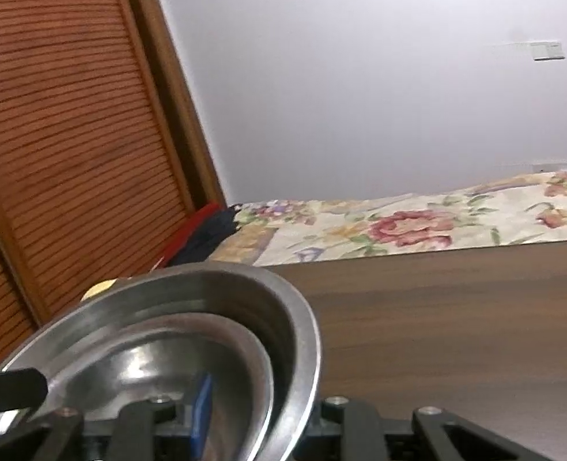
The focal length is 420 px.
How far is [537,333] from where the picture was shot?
26.2 centimetres

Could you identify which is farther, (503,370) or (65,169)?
(65,169)

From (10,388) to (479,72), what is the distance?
209.7 centimetres

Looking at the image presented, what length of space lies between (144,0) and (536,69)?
168.6 cm

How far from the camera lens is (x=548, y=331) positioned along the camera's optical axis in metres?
0.260

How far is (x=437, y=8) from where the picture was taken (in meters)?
1.724

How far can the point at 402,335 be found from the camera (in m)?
0.310

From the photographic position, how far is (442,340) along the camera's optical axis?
0.290 m

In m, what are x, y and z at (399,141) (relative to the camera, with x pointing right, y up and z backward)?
(0.575, 0.451, -2.050)

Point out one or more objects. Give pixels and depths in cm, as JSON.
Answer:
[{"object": "table", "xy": [505, 336], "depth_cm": 27.1}, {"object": "large bowl", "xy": [223, 284], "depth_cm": 17.0}, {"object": "smaller bowl", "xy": [188, 359], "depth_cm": 16.5}]

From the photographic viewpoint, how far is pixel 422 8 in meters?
1.750

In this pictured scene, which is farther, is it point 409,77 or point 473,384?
point 409,77

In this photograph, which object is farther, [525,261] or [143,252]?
[143,252]

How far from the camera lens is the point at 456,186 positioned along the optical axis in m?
2.017

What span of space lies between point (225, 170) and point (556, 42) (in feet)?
6.414

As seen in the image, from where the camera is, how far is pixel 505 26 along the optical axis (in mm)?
1626

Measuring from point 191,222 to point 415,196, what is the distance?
75.9 centimetres

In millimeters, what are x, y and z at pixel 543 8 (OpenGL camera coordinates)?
(1214, 1070, -1509)
